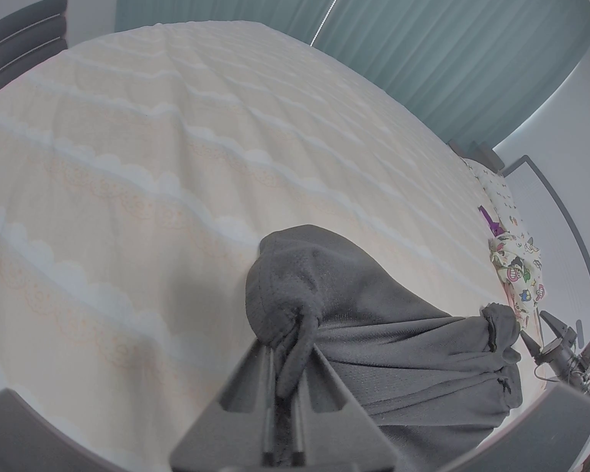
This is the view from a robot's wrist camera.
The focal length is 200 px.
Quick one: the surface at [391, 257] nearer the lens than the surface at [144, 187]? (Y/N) N
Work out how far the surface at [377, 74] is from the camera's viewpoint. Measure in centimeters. The camera sees the surface at [377, 74] at a depth of 105 cm.
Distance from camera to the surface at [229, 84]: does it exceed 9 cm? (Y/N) Y
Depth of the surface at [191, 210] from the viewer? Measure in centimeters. In this image, the depth of the surface at [191, 210] is roughly 12 cm.
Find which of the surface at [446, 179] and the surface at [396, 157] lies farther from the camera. Measured from the camera, the farther of the surface at [446, 179] and the surface at [396, 157] is the surface at [446, 179].
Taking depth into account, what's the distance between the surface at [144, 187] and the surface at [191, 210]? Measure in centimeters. The direct distance between the surface at [144, 187] and the surface at [191, 210] works out to 4 cm.
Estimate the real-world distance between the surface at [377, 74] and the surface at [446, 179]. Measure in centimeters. The real-world distance between the surface at [377, 74] and the surface at [446, 179] is approximately 108 cm.
